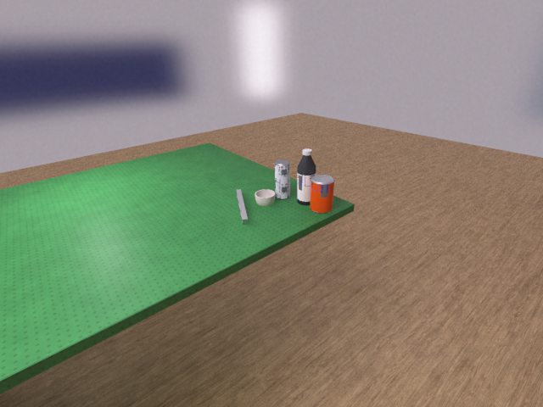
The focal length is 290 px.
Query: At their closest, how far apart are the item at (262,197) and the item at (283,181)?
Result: 1.1 centimeters
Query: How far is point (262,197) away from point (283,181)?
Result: 10.2 centimeters
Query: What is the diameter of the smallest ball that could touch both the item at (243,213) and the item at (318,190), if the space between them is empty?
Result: 21.2 centimeters
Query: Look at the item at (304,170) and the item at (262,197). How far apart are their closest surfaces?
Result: 7.7 centimeters
